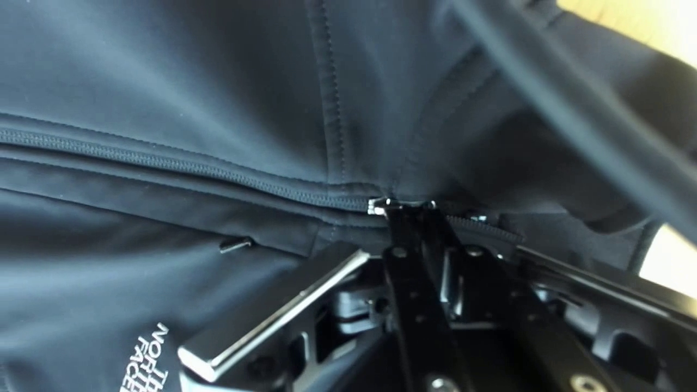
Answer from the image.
Input: How much greater is the camera distance to the spot at [87, 216] than to the spot at [644, 292]?
Options: 60 mm | 90 mm | 134 mm
Output: 90 mm
Input: Compute the depth of the silvery slider seen at [377, 206] in camera coordinates.
Options: 1792 mm | 174 mm | 379 mm | 824 mm
Output: 174 mm
Input: Tell me the distance between the camera and the spot at [45, 342].
Options: 218 mm | 396 mm
Output: 218 mm
